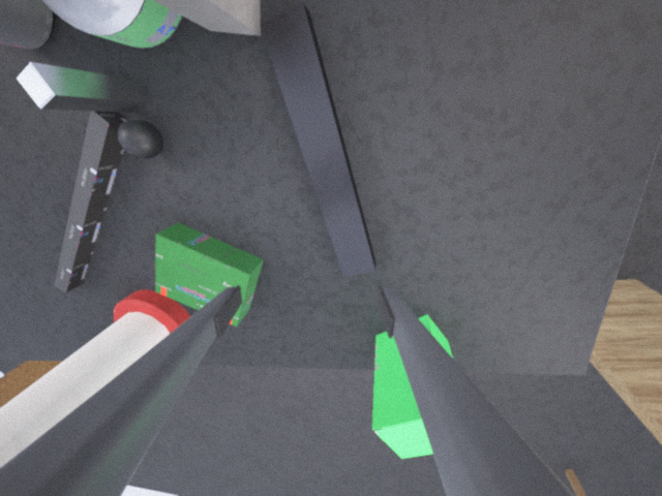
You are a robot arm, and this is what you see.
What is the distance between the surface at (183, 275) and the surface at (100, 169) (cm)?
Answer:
10.4 cm
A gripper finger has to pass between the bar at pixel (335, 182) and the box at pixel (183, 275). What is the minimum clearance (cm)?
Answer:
7.2 cm
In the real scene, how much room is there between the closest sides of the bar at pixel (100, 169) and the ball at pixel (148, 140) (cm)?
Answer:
0.7 cm
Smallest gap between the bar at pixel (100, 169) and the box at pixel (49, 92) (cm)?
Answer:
0.8 cm
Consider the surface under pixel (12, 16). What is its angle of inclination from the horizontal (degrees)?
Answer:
90°
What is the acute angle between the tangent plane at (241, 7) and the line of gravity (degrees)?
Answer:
0°
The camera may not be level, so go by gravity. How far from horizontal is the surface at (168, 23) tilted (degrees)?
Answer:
90°
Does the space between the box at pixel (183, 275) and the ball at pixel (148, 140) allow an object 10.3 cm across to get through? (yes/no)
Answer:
no
